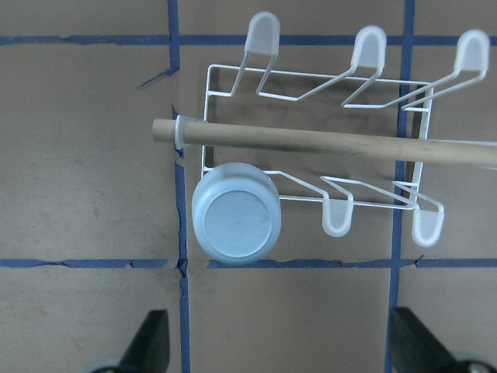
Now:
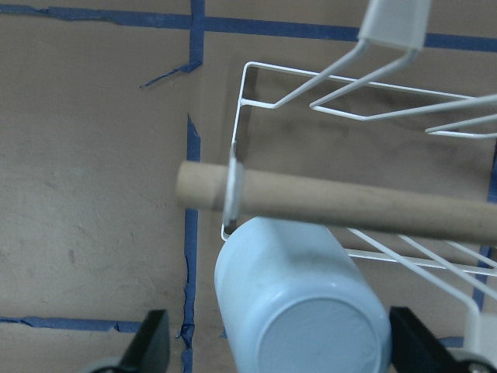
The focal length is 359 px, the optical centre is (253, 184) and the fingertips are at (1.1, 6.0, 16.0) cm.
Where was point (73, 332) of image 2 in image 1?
[99, 269]
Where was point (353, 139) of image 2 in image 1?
[292, 115]
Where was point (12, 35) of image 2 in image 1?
[45, 57]
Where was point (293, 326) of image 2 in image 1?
[222, 207]
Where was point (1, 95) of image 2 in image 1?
[40, 100]
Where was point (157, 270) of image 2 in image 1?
[157, 219]
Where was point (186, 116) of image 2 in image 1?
[171, 106]
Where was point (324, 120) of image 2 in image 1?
[269, 103]
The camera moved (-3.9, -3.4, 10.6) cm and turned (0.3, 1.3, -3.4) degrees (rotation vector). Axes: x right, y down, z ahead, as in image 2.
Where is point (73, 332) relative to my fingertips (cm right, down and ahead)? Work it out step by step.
In image 1: (99, 269)
Lens distortion: small
With the camera's turn undone = (99, 269) rotated by (-0.3, -1.3, 3.4) degrees = (84, 262)
Disparity in y = 262 - 332 = -70 px
Pixels from centre = 262 - 184 = 78 px
Depth = (focal length · move down - pixels from centre · move ahead) / disparity = (359 · (-3.4) - 78 · 10.6) / (-70) = (-1220.6 - 826.8) / (-70) = -2047.4 / (-70) = 29.2 cm
Right of the camera = (x - centre x) · depth / focal length = (73 - 253) · 29.2 / 359 = -14.6 cm
Down from the camera = (y - centre y) · depth / focal length = (332 - 184) · 29.2 / 359 = 12.0 cm
Offset = (right, down, depth) - fingertips = (-14.6, 12.0, 29.2) - (1.1, 6.0, 16.0) = (-15.7, 6.0, 13.2) cm
Between the fingers? no
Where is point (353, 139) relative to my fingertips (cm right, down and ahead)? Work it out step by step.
In image 1: (292, 115)
Lens distortion: small
With the camera's turn undone = (292, 115) rotated by (-0.3, -1.3, 3.4) degrees = (288, 119)
Disparity in x = 288 - 353 = -65 px
Pixels from centre = 288 - 253 = 35 px
Depth = (focal length · move right - pixels from centre · move ahead) / disparity = (359 · (-3.9) - 35 · 10.6) / (-65) = (-1400.1 - 371) / (-65) = -1771.1 / (-65) = 27.2 cm
Right of the camera = (x - centre x) · depth / focal length = (353 - 253) · 27.2 / 359 = 7.6 cm
Down from the camera = (y - centre y) · depth / focal length = (139 - 184) · 27.2 / 359 = -3.4 cm
Offset = (right, down, depth) - fingertips = (7.6, -3.4, 27.2) - (1.1, 6.0, 16.0) = (6.5, -9.4, 11.2) cm
Between the fingers? no
